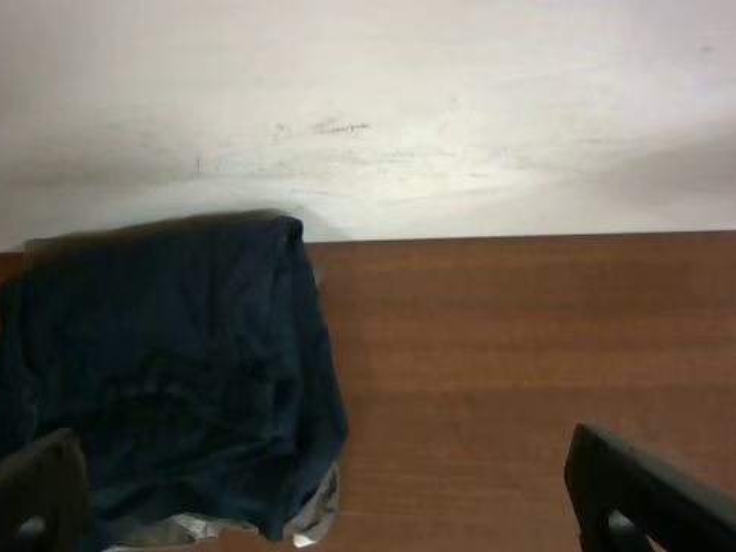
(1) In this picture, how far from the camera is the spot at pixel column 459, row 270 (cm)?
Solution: 49.1 centimeters
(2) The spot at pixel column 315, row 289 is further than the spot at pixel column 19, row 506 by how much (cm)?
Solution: 35.5 centimeters
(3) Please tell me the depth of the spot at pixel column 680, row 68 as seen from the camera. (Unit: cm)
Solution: 30.9 centimeters
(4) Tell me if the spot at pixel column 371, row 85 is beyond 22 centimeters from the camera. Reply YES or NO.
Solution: YES
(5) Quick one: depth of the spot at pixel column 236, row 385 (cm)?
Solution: 37.7 centimeters
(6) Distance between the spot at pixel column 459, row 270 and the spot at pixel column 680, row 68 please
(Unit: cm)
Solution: 23.8 centimeters
